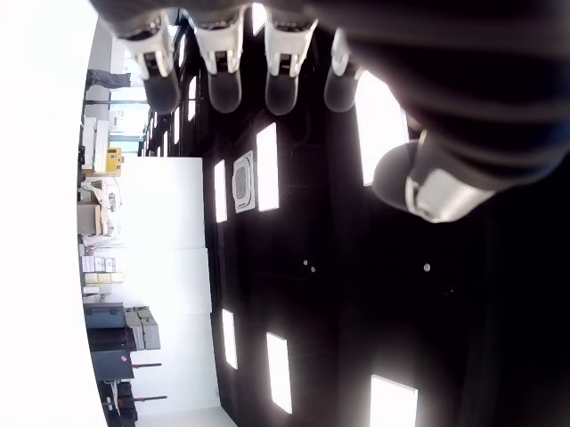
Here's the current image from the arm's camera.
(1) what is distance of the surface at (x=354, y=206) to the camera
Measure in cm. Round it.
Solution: 239
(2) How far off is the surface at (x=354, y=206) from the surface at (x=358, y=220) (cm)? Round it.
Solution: 9
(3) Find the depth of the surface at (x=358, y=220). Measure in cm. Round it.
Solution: 239
